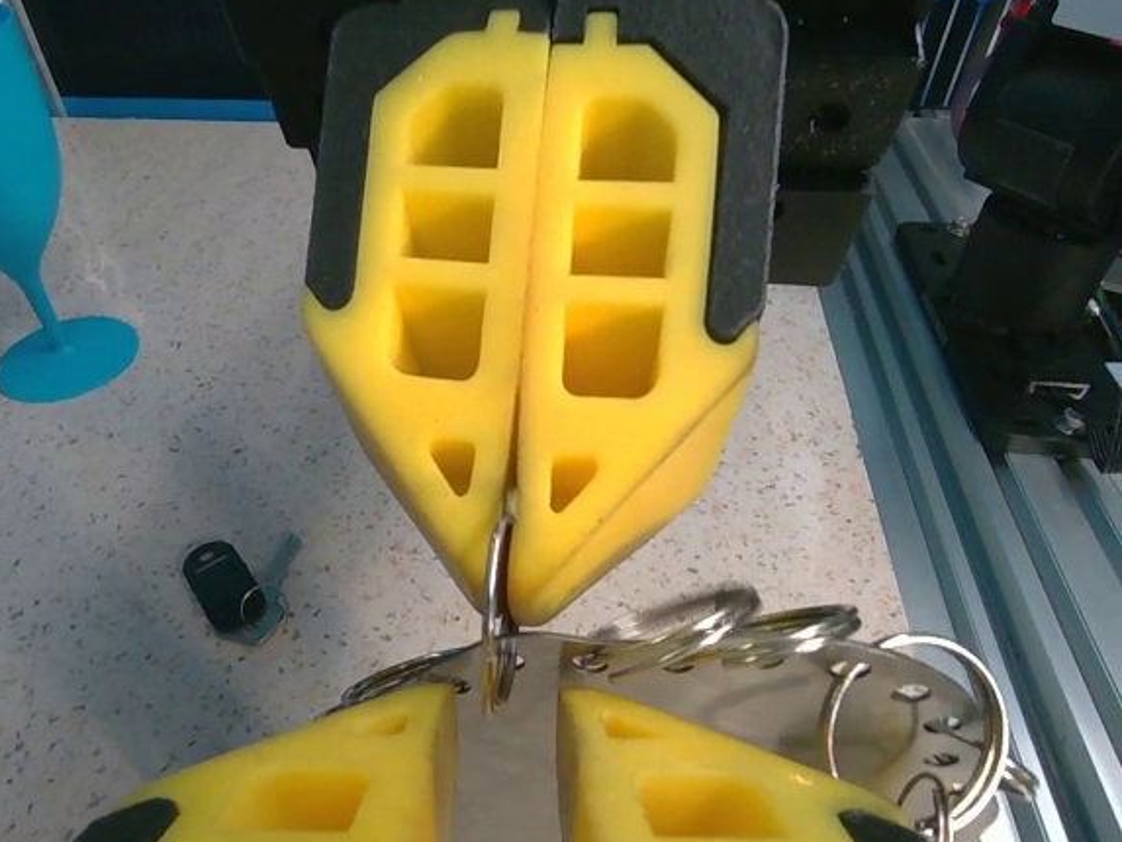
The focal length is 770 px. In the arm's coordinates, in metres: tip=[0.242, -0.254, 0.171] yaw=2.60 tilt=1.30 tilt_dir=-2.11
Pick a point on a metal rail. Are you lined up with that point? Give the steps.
Metal rail: pixel (985, 472)
Spot straight below the gripper: (505, 729)
Gap right in the picture ≈ 0.207 m
Gap up in the picture ≈ 0.197 m
Picture right, in the arm's axes = (cos(yaw), sin(yaw)) = (cos(2.60), sin(2.60)) = (-0.857, 0.516)
Picture up, in the arm's axes = (-sin(yaw), cos(yaw)) = (-0.516, -0.857)
Move = gap right × picture right + gap up × picture up = 0.207 × (-0.857, 0.516) + 0.197 × (-0.516, -0.857) = (-0.279, -0.062) m
New position = tip + move = (0.242, -0.254) + (-0.279, -0.062) = (-0.037, -0.316) m
Length of the move = √((-0.279)² + (-0.062)²) = 0.286 m
Lined up (within 0.02 m)? 0.286 ≥ 0.02, so no
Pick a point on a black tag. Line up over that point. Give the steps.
Black tag: pixel (232, 586)
Spot straight below the gripper: (505, 729)
Gap right in the picture ≈ -0.114 m
Gap up in the picture ≈ 0.137 m
Picture right, in the arm's axes = (cos(yaw), sin(yaw)) = (cos(2.60), sin(2.60)) = (-0.857, 0.516)
Picture up, in the arm's axes = (-sin(yaw), cos(yaw)) = (-0.516, -0.857)
Move = gap right × picture right + gap up × picture up = -0.114 × (-0.857, 0.516) + 0.137 × (-0.516, -0.857) = (0.027, -0.176) m
New position = tip + move = (0.242, -0.254) + (0.027, -0.176) = (0.269, -0.430) m
Length of the move = √(0.027² + (-0.176)²) = 0.178 m
Lined up before moving (within 0.02 m)? 0.178 ≥ 0.02, so no
